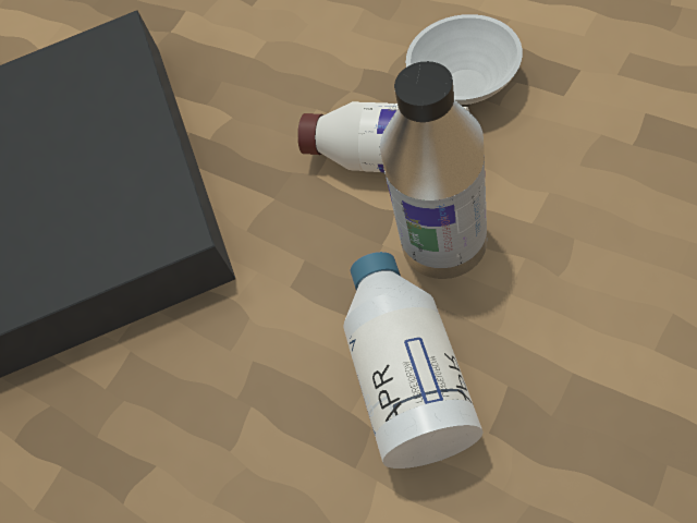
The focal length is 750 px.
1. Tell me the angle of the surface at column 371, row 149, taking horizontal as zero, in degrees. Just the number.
59
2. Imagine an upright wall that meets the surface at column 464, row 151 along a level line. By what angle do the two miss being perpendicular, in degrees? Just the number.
63
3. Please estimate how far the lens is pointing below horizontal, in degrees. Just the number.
58
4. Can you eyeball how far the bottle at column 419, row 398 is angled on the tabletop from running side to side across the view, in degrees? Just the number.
75
